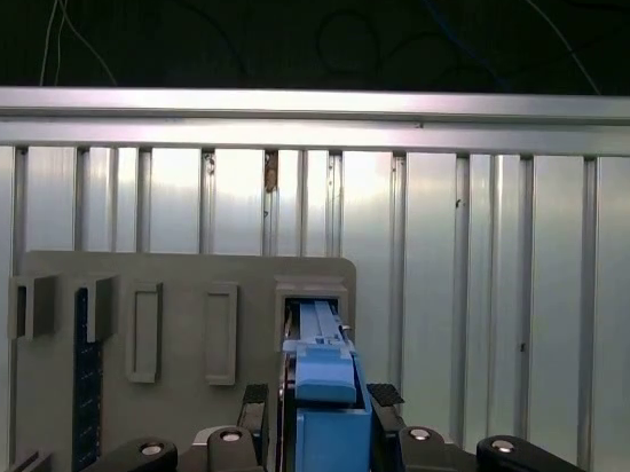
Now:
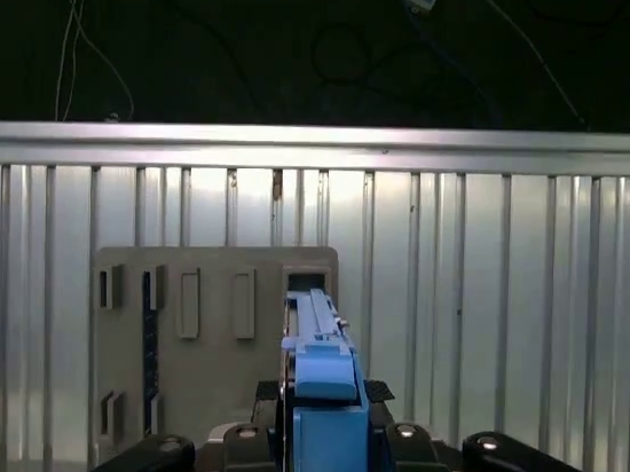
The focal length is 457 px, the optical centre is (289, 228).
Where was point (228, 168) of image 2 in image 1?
[203, 149]
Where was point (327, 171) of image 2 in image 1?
[339, 152]
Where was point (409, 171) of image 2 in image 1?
[454, 152]
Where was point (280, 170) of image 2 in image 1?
[274, 151]
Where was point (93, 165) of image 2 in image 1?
[18, 145]
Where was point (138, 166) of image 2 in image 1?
[79, 146]
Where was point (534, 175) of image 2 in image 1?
[629, 158]
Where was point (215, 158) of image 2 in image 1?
[186, 135]
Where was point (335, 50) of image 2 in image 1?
[342, 39]
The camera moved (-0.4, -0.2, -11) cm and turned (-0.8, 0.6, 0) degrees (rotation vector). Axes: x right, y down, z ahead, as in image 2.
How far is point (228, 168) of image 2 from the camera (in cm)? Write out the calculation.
Same point in image 1: (203, 149)
Lens distortion: small
With the camera's turn undone = (203, 149) rotated by (0.8, -0.6, 0) degrees = (198, 142)
Disparity in x = 198 - 228 = -30 px
Pixels from centre = 198 - 289 = -91 px
Depth = (focal length * move right - pixels from centre * move ahead) / disparity = (457 * (-0.4) - (-91) * (-11)) / (-30) = (-182.8 - 1001) / (-30) = -1183.8 / (-30) = 39.5 cm
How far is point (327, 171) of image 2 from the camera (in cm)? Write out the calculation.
Same point in image 1: (339, 152)
Lens distortion: small
With the camera's turn undone = (339, 152) rotated by (0.8, -0.6, 0) degrees = (334, 146)
Disparity in y = 146 - 171 = -25 px
Pixels from centre = 146 - 228 = -82 px
Depth = (focal length * move down - pixels from centre * move ahead) / disparity = (457 * (-0.2) - (-82) * (-11)) / (-25) = (-91.4 - 902) / (-25) = -993.4 / (-25) = 39.7 cm
